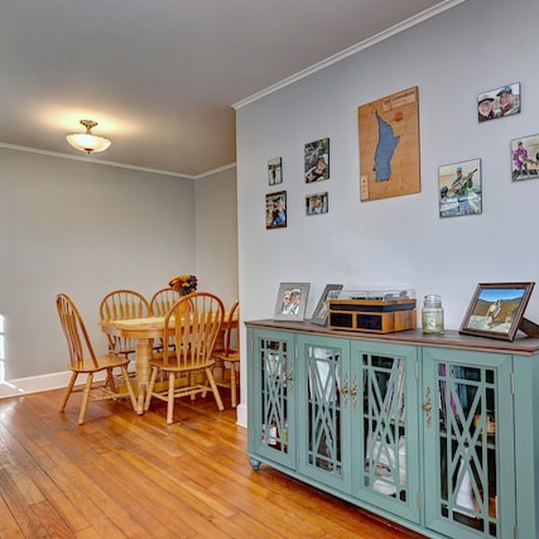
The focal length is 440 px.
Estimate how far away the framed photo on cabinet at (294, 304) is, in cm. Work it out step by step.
Edge pixels: (292, 282), (292, 321)
True span ~ 24.3 cm
Span in the image = 321 - 282 = 39 px
Distance = focal length * true span / span in the image = 440 * 24.3 / 39 = 274.2 cm
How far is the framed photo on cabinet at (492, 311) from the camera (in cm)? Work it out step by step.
Edge pixels: (460, 332), (534, 282)
True span ~ 36.0 cm
Span in the image = sqrt((534 - 460)**2 + (332 - 282)**2) = 89 px
Distance = focal length * true span / span in the image = 440 * 36.0 / 89 = 178.0 cm
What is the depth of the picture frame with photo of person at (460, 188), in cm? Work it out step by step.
Edge pixels: (460, 162), (460, 216)
True span ~ 25.8 cm
Span in the image = 216 - 162 = 54 px
Distance = focal length * true span / span in the image = 440 * 25.8 / 54 = 210.2 cm
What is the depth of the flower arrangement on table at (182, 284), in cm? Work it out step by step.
Edge pixels: (168, 284), (197, 284)
True span ~ 27.5 cm
Span in the image = 197 - 168 = 29 px
Distance = focal length * true span / span in the image = 440 * 27.5 / 29 = 417.2 cm
